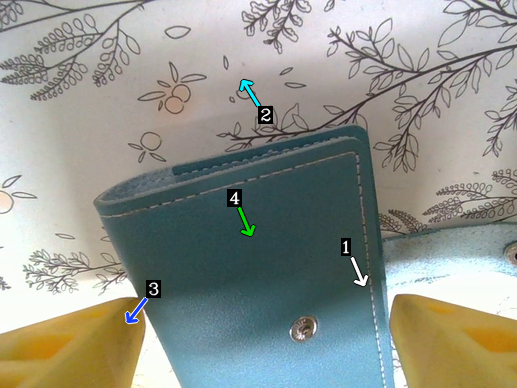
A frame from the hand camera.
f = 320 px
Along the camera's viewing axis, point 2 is 88 mm out.
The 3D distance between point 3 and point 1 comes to 67 mm.
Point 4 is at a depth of 81 mm.
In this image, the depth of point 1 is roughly 92 mm.
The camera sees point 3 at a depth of 84 mm.
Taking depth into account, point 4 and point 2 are 42 mm apart.
